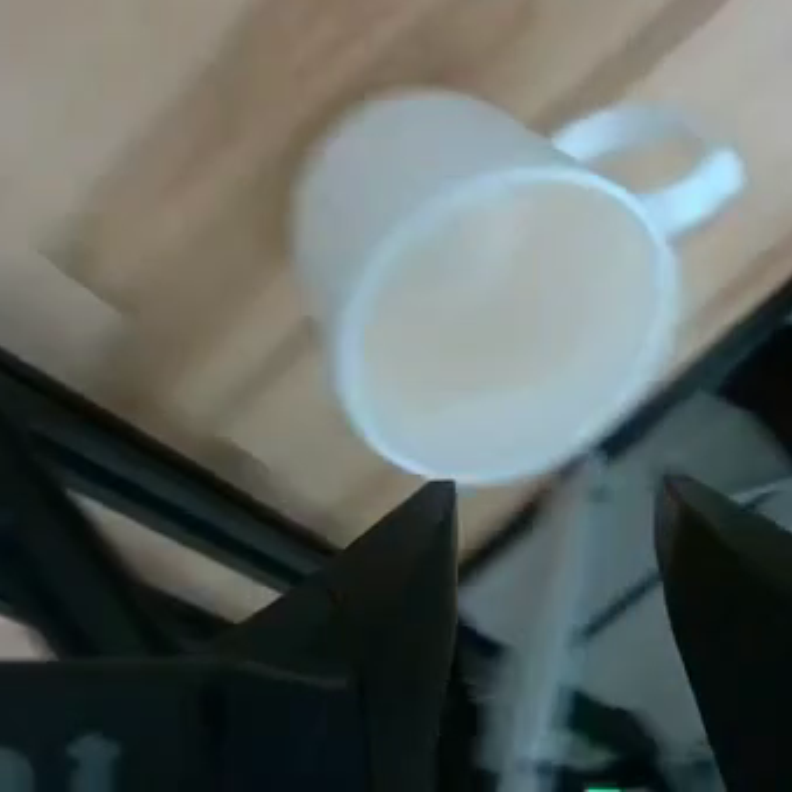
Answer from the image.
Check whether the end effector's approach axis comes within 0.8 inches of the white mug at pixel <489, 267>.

Yes.

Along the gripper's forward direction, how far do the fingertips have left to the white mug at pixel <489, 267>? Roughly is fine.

Roughly 18 centimeters.

